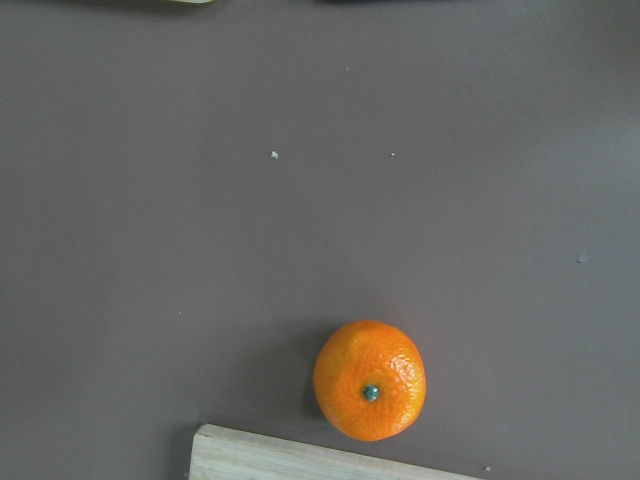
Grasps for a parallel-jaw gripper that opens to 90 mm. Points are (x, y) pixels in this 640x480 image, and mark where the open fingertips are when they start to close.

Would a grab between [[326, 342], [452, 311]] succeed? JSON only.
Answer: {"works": false, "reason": "slips"}

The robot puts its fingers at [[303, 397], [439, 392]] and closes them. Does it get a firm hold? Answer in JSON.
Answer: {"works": true}

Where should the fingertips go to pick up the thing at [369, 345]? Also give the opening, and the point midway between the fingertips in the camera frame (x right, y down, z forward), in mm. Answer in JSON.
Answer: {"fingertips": [[301, 363], [440, 383]], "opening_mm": 90, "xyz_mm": [31, 87, 299]}

